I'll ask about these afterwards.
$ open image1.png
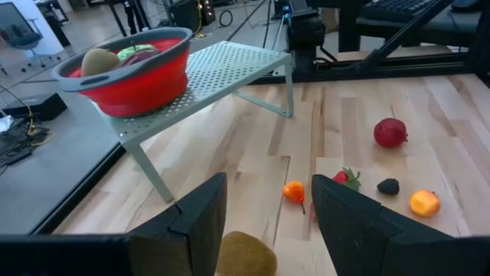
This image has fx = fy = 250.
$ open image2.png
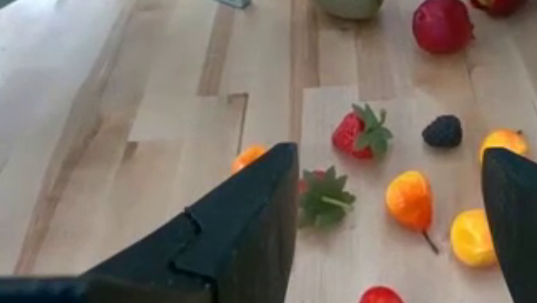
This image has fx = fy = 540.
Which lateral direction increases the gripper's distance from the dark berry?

left

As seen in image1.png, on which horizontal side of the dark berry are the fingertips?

left

